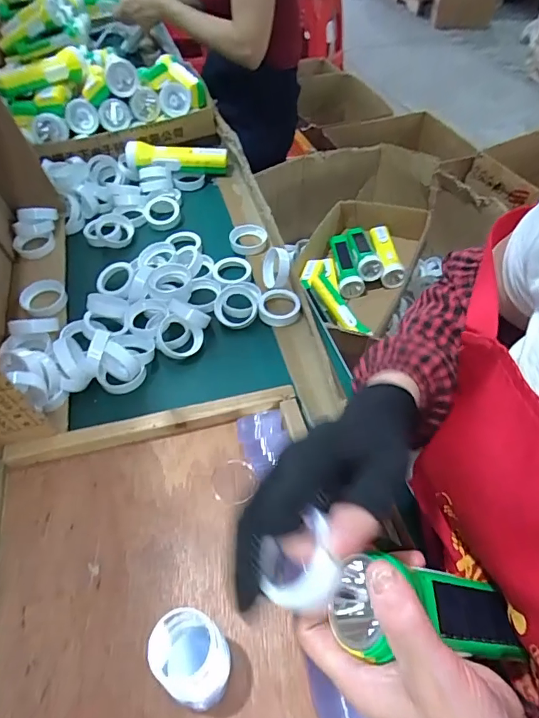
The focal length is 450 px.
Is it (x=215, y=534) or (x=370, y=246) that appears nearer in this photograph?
(x=215, y=534)

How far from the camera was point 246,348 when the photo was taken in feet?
1.875

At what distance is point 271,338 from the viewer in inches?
22.70

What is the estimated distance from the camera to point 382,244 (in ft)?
3.346

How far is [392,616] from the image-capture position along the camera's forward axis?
8.29 inches

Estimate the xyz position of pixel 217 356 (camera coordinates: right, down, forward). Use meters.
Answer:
(-0.064, -0.003, 0.560)

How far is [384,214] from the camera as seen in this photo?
3.449 ft

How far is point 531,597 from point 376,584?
0.078 metres

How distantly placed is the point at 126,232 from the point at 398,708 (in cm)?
67.2

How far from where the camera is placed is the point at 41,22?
3.813ft

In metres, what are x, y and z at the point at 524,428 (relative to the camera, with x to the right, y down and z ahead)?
(0.135, 0.037, 0.240)

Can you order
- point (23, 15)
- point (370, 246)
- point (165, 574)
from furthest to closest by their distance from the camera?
point (23, 15) → point (370, 246) → point (165, 574)

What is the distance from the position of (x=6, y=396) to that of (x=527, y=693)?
45.1 centimetres

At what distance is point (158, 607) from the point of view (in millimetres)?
381

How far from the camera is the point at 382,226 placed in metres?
1.043

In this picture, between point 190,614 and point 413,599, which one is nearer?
point 413,599

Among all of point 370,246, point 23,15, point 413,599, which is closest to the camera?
point 413,599

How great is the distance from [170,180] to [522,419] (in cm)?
69.8

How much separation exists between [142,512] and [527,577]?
1.056 feet

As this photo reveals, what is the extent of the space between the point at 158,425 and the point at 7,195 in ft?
1.461

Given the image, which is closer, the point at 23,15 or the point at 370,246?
the point at 370,246

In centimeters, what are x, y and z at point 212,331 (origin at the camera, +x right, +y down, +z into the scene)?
(-7.2, -3.4, 57.1)

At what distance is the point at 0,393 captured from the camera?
1.284ft
